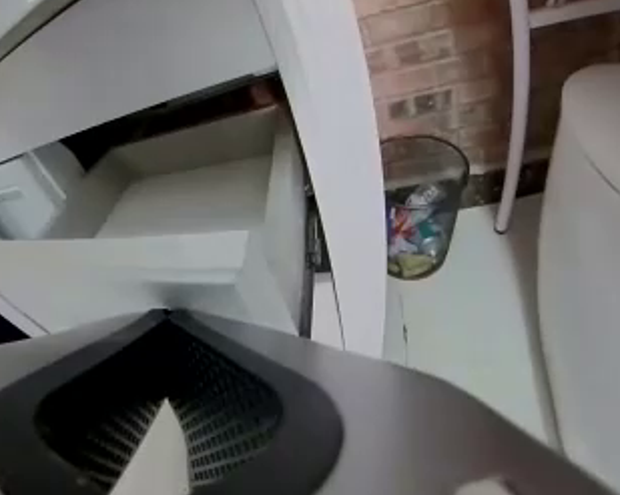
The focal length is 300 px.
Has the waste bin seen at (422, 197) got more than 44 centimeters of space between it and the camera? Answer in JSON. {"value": true}
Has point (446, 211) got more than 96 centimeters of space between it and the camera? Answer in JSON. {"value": false}
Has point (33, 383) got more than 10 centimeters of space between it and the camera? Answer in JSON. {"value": false}
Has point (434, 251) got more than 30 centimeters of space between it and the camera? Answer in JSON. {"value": true}
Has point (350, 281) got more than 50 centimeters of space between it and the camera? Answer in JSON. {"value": false}
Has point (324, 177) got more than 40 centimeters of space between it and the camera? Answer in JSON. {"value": false}
